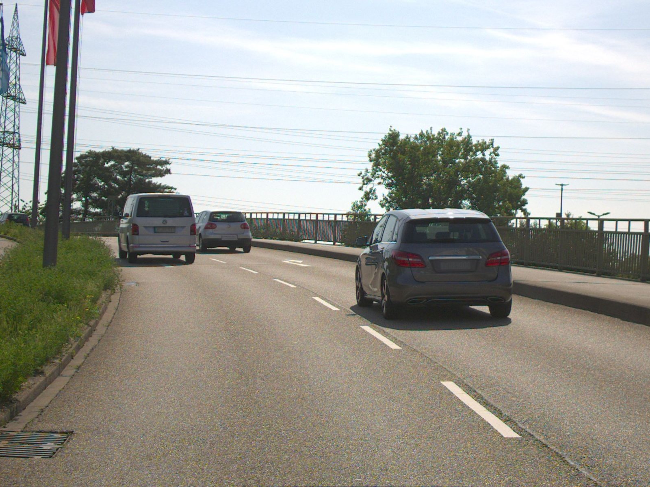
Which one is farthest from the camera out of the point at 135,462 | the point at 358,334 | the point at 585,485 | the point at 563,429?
the point at 358,334

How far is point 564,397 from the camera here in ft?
37.7

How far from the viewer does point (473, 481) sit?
8.02m

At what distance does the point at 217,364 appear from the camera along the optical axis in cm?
1425

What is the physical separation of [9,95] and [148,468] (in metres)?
62.4

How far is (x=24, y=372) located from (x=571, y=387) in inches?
187

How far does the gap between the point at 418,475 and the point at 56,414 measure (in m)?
3.74

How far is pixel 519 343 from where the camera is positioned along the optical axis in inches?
634

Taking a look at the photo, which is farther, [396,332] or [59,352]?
[396,332]

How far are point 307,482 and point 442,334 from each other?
9585 millimetres

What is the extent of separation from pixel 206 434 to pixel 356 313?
448 inches

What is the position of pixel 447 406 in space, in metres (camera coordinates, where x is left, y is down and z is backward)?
(-0.97, 1.29, -11.05)

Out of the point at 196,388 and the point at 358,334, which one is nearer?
the point at 196,388

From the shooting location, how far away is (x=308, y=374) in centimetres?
1343

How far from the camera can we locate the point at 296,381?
12773 mm

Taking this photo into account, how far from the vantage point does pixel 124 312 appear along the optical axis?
69.4ft

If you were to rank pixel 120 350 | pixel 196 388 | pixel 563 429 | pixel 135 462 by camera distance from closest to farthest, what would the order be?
pixel 135 462
pixel 563 429
pixel 196 388
pixel 120 350

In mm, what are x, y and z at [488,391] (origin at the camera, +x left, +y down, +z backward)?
(-1417, 1276, -12060)

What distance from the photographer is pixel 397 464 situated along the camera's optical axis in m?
8.64

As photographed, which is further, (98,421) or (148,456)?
(98,421)

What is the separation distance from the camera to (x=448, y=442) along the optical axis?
946 centimetres

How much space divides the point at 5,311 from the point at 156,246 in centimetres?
2235

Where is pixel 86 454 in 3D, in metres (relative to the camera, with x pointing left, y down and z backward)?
(1.55, 1.37, -9.10)
